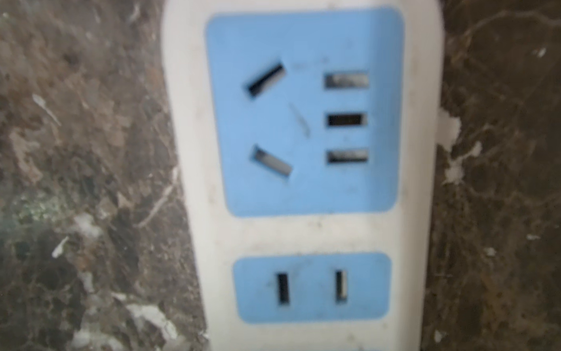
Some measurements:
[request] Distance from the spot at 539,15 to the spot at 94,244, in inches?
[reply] Around 6 in.
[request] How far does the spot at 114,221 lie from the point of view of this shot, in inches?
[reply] Around 4 in.
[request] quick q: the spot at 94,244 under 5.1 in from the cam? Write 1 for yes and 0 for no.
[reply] 1
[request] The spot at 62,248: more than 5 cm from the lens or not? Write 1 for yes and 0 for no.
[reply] 1
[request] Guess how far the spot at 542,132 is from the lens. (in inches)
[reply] Around 3 in.
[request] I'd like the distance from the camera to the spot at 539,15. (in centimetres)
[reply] Around 6 cm.
